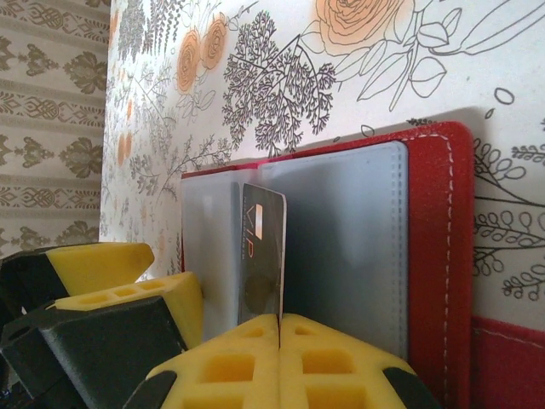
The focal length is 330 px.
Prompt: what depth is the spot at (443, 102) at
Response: about 3.0 inches

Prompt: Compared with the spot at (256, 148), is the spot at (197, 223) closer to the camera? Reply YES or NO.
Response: NO

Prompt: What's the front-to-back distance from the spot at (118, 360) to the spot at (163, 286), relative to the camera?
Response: about 0.9 inches

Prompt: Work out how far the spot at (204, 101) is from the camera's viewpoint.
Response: about 7.5 inches

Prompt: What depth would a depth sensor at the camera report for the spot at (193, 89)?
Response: about 8.2 inches

